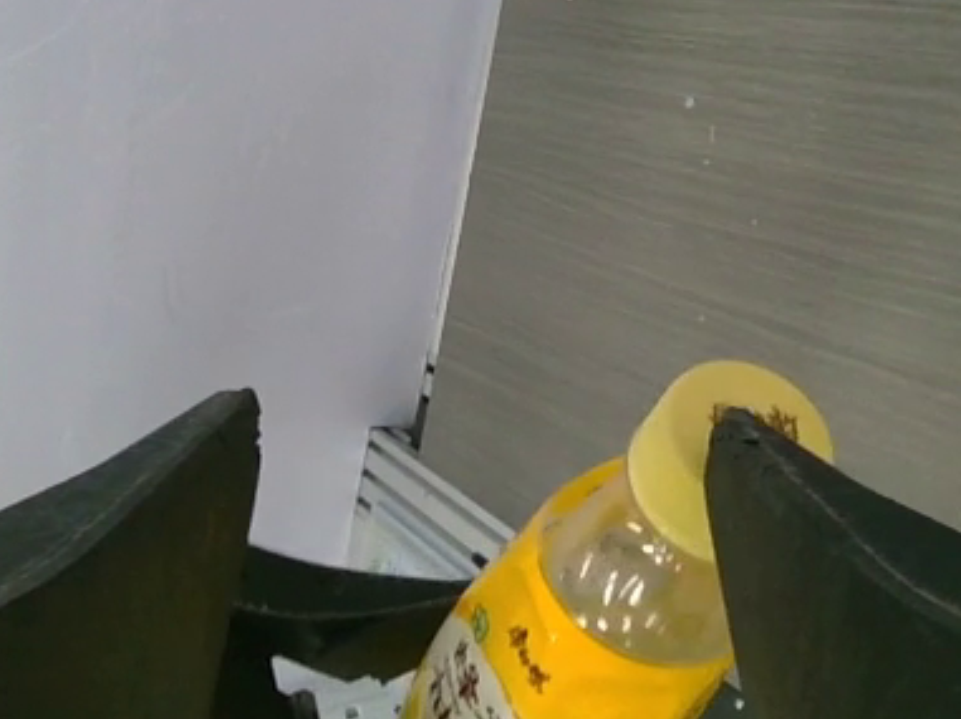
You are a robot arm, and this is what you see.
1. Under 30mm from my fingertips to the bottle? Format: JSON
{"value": false}
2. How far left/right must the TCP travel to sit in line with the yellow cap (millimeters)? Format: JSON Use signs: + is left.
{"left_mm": -33}
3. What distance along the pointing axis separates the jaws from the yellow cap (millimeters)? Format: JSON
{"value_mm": 10}
